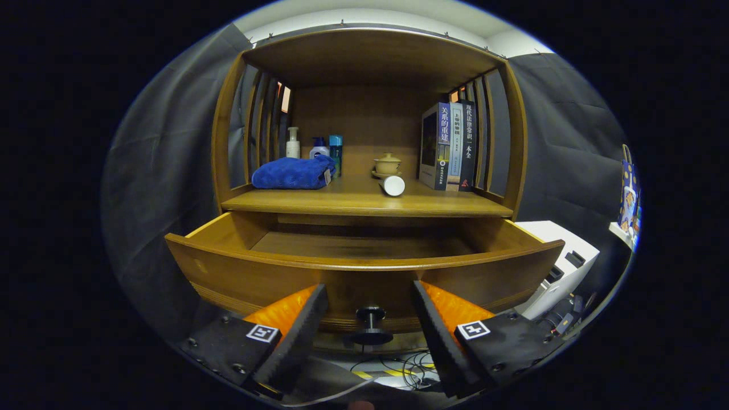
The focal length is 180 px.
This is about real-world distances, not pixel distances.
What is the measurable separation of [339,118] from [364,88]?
0.490 feet

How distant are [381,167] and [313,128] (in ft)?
0.903

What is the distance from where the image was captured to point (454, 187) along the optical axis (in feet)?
1.432

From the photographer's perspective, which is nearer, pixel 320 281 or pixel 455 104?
pixel 320 281

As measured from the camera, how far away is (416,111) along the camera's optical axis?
507mm

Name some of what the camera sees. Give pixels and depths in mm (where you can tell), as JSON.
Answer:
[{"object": "white box-like appliance", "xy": [561, 267]}, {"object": "teal can", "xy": [336, 151], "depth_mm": 537}, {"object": "white pump bottle", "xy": [293, 142]}, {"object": "small lidded tea cup", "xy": [388, 164], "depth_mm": 534}, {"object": "folded blue towel", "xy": [293, 172]}, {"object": "bare wooden drawer floor", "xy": [364, 245]}]

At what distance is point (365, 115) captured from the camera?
20.45 inches

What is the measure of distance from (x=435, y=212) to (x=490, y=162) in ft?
0.764

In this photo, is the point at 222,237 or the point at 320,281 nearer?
the point at 320,281

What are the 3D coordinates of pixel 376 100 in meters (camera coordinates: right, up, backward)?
(0.021, 0.399, -0.498)

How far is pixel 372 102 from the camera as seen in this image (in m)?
0.502

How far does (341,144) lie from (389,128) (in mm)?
165

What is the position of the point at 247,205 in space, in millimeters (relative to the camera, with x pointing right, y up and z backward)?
(-220, 4, -278)

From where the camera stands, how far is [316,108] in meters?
0.509

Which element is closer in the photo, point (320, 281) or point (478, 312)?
point (478, 312)

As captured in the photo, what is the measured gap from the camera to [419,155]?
0.565 m

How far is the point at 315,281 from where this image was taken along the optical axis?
5.59 inches

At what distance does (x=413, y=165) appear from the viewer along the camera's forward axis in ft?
1.891
